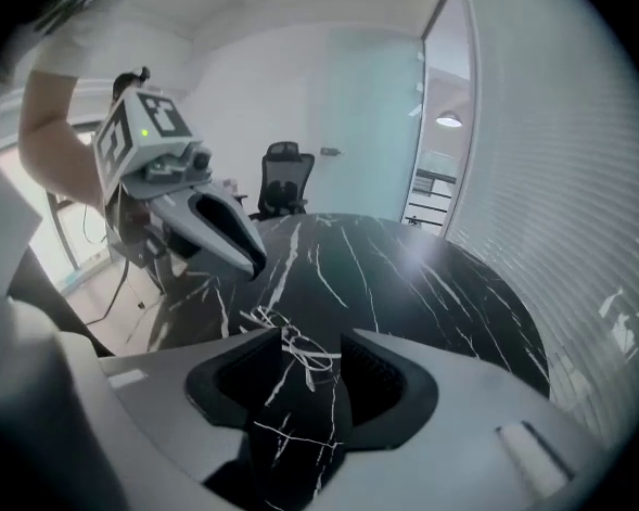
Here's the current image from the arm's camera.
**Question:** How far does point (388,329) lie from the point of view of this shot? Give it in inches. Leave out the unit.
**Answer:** 8.7

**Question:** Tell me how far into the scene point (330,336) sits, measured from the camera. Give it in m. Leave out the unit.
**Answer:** 0.209

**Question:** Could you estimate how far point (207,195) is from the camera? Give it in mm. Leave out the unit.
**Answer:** 137

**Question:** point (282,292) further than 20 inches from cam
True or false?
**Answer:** False.

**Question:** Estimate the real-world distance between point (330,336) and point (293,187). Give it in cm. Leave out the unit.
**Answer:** 144.4

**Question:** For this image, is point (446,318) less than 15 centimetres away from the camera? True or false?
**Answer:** False.

